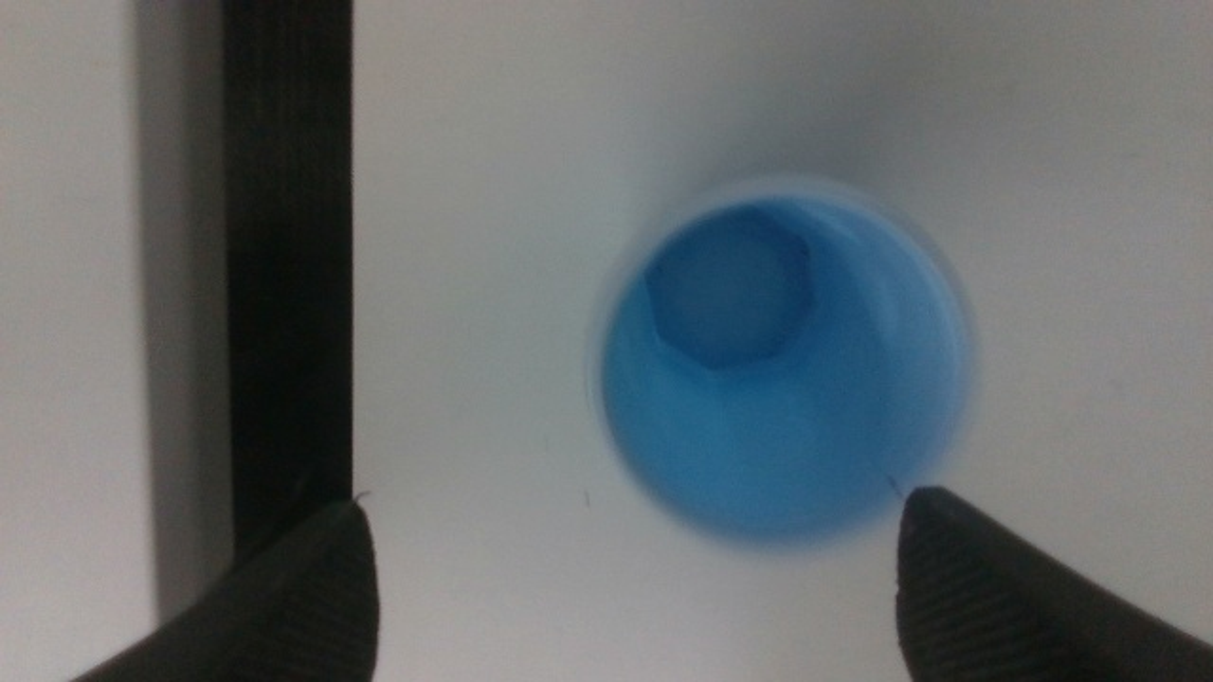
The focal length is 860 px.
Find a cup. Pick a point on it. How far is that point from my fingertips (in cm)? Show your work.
Where the fingertips would meet: pixel (642, 551), depth ≈ 11.9 cm
Cup: pixel (787, 360), depth ≈ 22.6 cm
Forward = object depth - fingertip depth = 22.6 - 11.9 = 10.7 cm
Right of the fingertips ≈ 4.2 cm
Down from the fingertips ≈ -2.4 cm
Straight-line distance = sqrt(forward^2 + right^2 + down^2) = sqrt(10.7^2 + 4.2^2 + (-2.4)^2) = 11.7 cm
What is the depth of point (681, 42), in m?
0.216
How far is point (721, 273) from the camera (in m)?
0.229
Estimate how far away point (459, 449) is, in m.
0.242
